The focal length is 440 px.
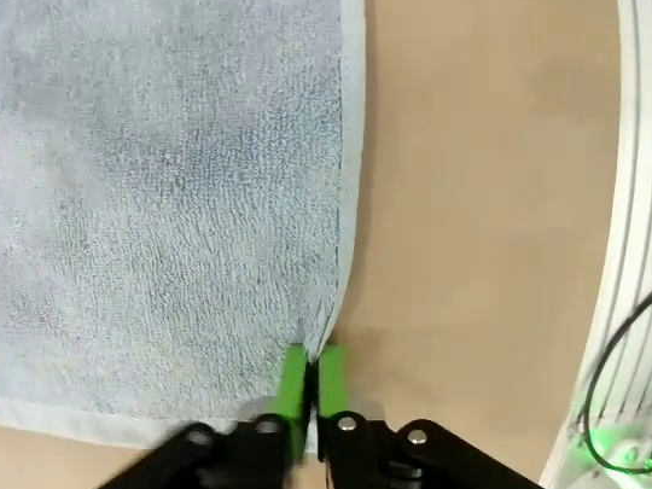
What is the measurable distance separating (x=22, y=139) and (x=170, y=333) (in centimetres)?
8.9

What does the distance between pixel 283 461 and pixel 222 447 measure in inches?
0.67

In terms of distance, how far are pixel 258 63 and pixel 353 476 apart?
0.387 ft

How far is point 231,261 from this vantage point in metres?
0.14

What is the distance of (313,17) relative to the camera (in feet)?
0.41

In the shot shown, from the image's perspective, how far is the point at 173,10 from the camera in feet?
0.40

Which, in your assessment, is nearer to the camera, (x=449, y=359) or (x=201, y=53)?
(x=201, y=53)

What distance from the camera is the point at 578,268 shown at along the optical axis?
0.15m

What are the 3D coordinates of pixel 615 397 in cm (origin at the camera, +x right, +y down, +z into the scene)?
(28.0, 14.6, 34.0)

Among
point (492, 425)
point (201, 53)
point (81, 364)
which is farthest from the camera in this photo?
point (492, 425)

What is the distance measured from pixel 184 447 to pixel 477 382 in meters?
0.12

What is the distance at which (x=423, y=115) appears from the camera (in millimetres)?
136

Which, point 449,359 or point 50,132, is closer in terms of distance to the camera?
point 50,132

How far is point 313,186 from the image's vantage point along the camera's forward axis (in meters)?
0.14

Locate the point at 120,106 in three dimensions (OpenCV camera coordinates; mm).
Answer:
(-67, -45, 127)

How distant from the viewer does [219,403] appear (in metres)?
0.16

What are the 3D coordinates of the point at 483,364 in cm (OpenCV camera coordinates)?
(6.2, 4.7, 16.1)

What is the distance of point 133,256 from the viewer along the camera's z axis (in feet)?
0.46

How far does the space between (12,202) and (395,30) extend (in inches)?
5.75

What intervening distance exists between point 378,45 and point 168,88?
68mm

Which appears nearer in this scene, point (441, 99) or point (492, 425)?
point (441, 99)

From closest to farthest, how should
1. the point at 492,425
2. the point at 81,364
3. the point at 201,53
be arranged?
1. the point at 201,53
2. the point at 81,364
3. the point at 492,425

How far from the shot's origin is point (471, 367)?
161 mm
